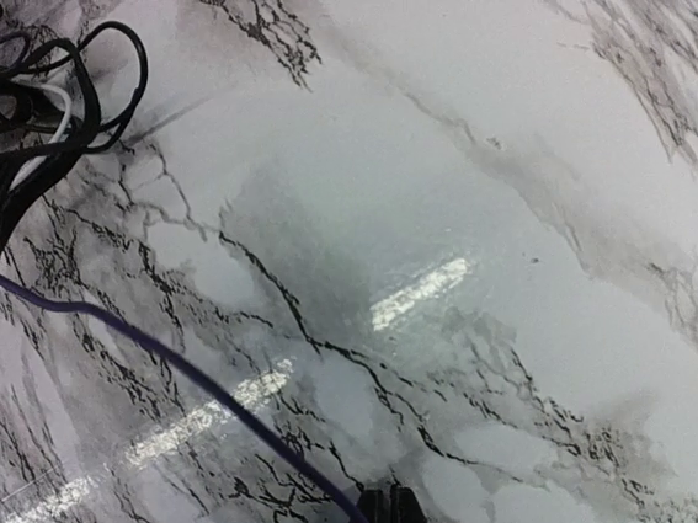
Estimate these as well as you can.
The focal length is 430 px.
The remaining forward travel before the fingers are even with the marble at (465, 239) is 1.5in.
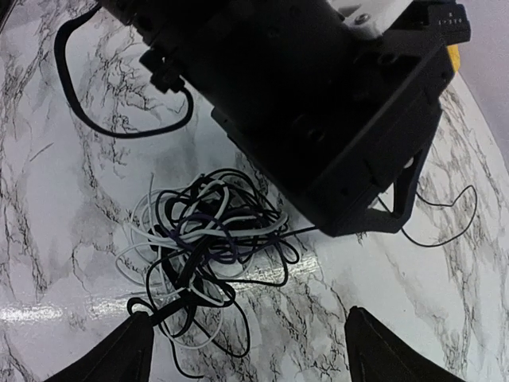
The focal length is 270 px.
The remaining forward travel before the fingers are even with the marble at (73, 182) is 4.6in.
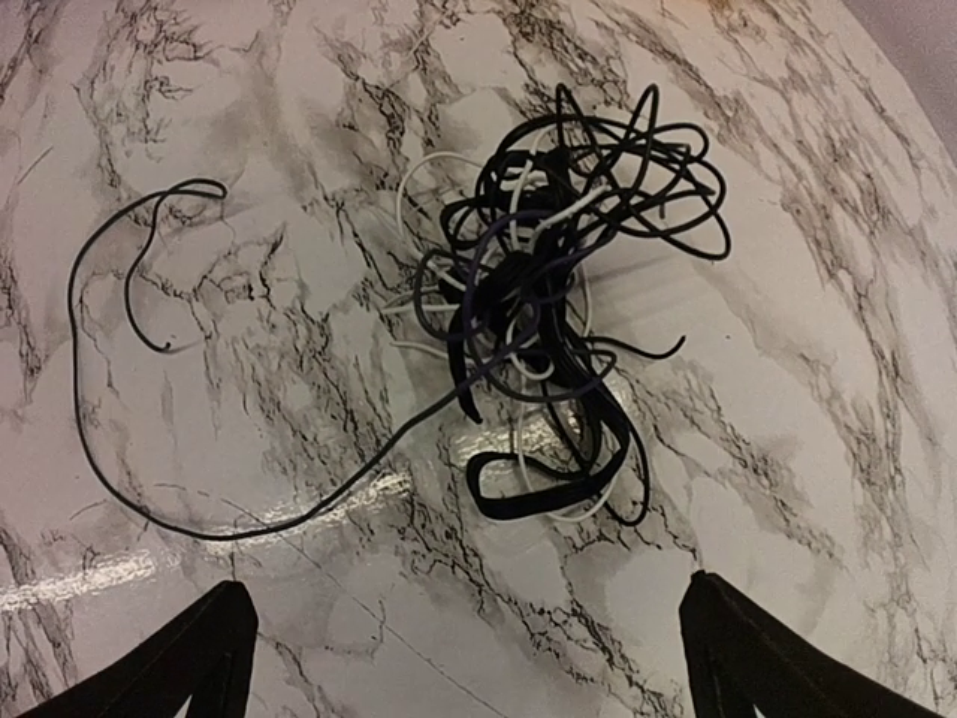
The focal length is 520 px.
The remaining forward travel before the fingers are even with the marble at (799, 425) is 3.8in.
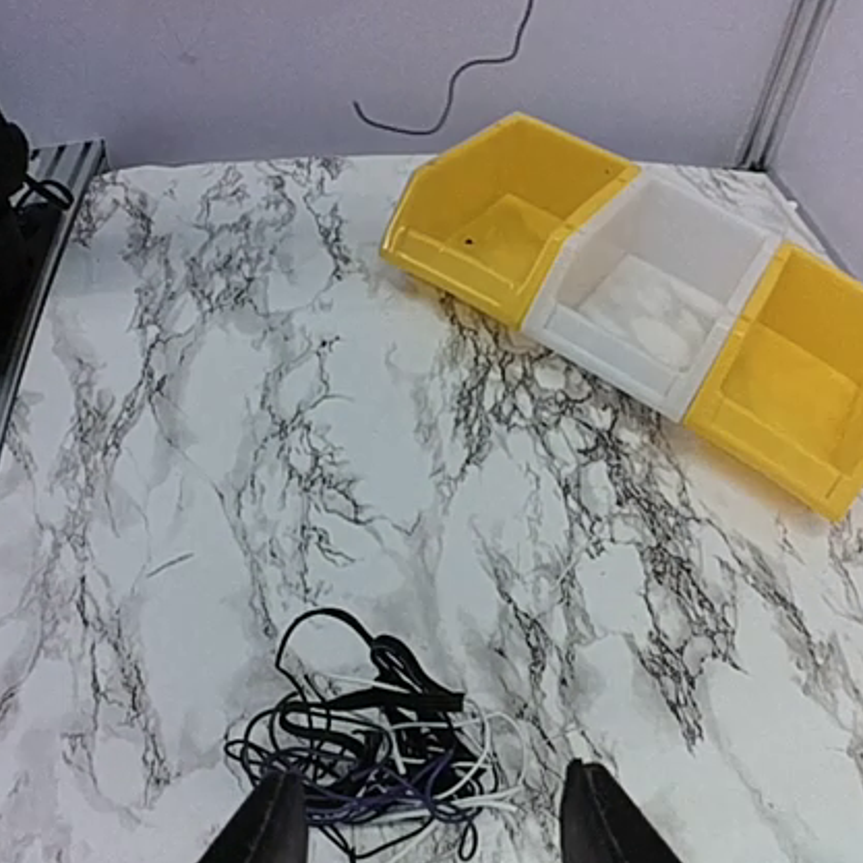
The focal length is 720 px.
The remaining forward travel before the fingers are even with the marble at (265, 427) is 12.9in.
